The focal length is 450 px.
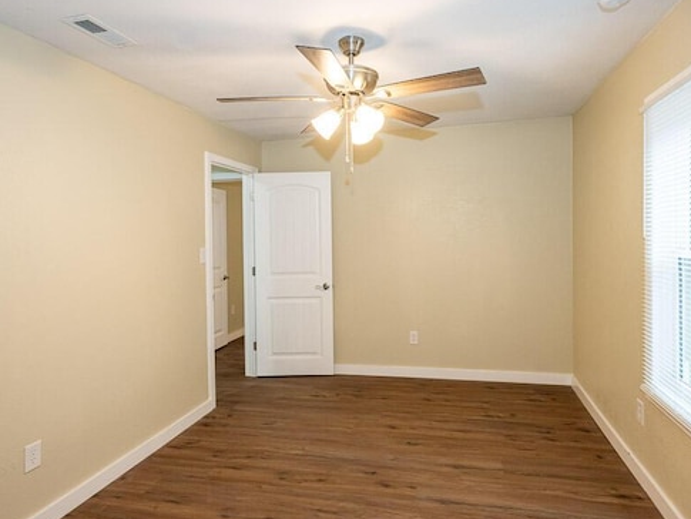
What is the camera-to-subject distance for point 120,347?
111 inches

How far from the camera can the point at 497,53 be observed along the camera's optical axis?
2559 millimetres

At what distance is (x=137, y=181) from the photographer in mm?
2976

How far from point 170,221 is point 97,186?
68 centimetres

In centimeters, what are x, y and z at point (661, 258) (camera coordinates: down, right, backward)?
(0, 159, -222)

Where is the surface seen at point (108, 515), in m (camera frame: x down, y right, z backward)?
(1.34, -1.24, -2.37)

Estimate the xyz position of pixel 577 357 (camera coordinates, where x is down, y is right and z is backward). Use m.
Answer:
(0.87, 2.08, -3.97)

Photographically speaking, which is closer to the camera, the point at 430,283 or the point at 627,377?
the point at 627,377

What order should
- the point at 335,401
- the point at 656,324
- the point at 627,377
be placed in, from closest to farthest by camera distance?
the point at 656,324
the point at 627,377
the point at 335,401

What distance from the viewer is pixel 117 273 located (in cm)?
280

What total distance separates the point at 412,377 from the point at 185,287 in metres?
2.38

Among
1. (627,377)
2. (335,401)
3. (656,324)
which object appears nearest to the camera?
(656,324)

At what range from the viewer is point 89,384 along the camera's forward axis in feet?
8.48

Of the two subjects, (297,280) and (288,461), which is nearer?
(288,461)

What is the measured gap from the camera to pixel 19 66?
2.20m

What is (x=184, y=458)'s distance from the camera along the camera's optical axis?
2978 millimetres

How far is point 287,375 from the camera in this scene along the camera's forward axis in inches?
182

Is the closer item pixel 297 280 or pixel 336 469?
pixel 336 469

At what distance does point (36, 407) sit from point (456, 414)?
281cm

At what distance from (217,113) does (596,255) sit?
315 centimetres

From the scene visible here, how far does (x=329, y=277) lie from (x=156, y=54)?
8.50 feet

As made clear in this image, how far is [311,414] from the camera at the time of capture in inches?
144

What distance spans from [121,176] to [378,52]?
174cm
